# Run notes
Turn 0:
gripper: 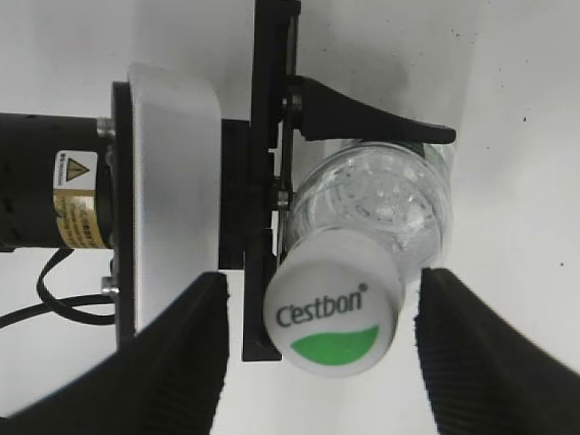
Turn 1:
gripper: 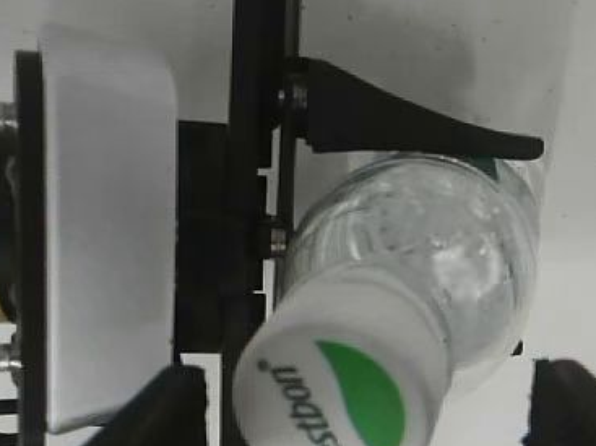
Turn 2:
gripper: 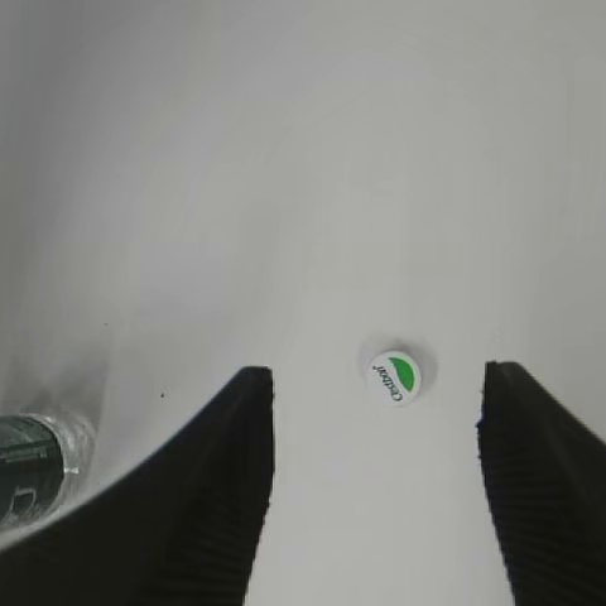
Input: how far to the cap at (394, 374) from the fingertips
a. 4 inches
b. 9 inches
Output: b. 9 inches
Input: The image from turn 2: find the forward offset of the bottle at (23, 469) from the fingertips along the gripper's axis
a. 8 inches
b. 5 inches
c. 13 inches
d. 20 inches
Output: b. 5 inches
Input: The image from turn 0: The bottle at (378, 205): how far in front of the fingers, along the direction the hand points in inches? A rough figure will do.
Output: 2 inches
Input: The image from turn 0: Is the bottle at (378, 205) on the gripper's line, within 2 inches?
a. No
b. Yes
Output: b. Yes
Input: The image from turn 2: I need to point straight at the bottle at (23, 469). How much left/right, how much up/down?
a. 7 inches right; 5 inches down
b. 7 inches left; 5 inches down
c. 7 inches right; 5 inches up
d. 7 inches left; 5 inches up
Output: b. 7 inches left; 5 inches down
